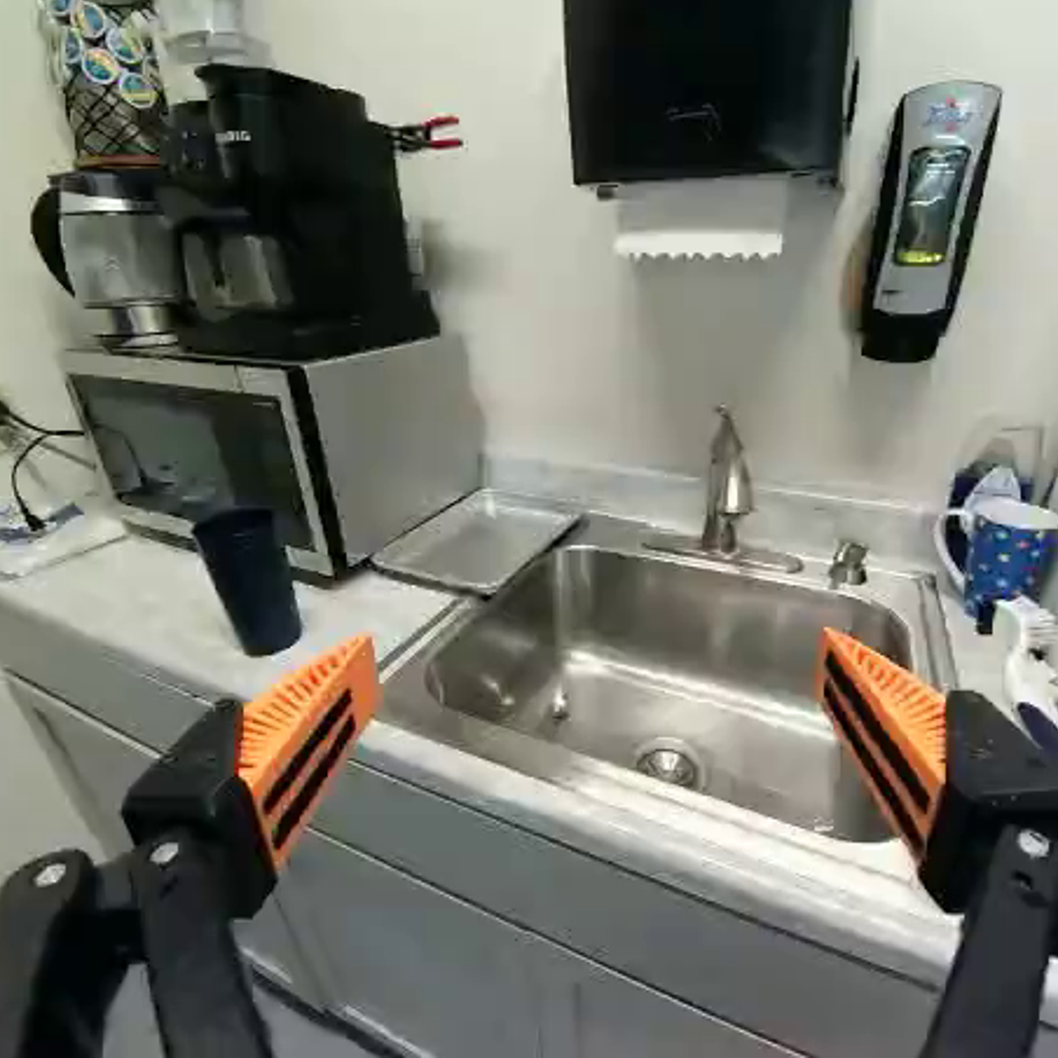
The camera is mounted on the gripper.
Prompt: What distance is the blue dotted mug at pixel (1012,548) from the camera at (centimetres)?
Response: 64.4 cm

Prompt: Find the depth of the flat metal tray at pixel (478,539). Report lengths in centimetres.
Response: 89.5 cm

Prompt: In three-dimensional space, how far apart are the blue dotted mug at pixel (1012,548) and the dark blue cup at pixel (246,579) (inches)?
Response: 34.2 in

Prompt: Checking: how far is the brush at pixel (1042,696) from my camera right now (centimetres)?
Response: 55.3 cm

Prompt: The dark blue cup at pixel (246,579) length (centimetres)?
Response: 17.4 cm

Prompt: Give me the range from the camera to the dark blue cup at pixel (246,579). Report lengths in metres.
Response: 0.612 m

